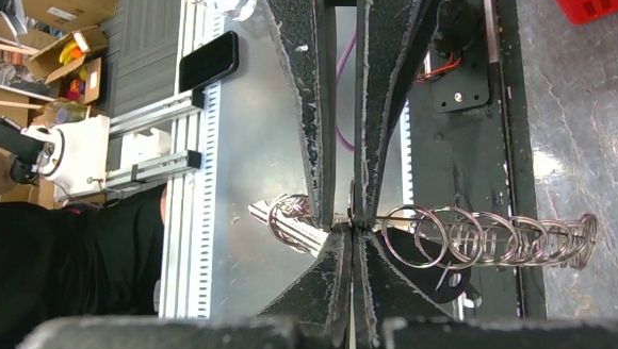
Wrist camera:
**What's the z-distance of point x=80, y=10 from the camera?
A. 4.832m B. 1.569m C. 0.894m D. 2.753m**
D.

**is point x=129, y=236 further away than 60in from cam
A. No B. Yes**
A.

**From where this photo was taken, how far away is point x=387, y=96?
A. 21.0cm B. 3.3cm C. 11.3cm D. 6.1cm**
C.

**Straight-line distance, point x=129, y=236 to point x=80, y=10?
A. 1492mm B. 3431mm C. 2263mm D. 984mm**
C.

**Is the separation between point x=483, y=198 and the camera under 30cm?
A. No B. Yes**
A.

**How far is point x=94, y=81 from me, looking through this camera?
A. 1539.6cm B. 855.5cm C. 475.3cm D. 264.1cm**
D.

